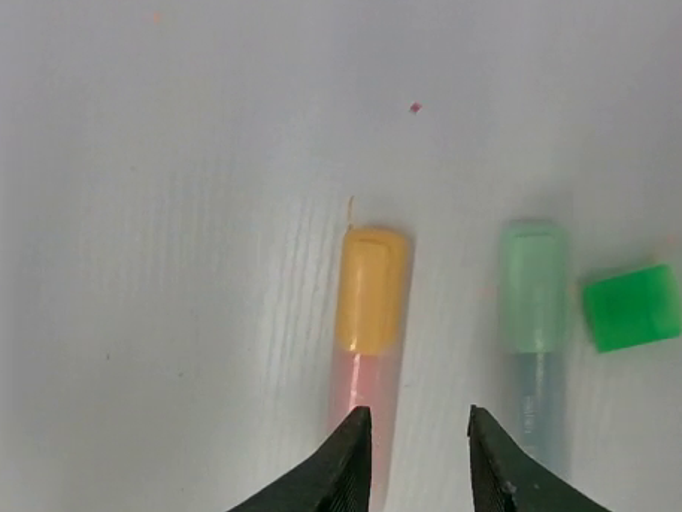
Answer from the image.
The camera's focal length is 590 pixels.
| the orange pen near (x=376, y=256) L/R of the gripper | left |
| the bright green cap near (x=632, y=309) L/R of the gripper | right |
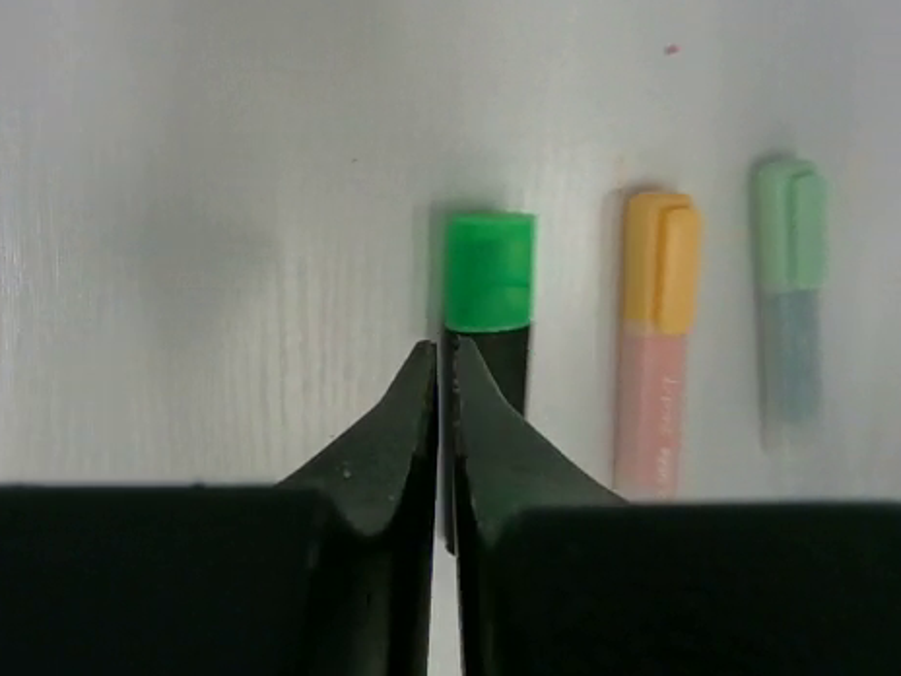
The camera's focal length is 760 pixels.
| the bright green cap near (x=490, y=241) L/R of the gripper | right |
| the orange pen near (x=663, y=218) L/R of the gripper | right |
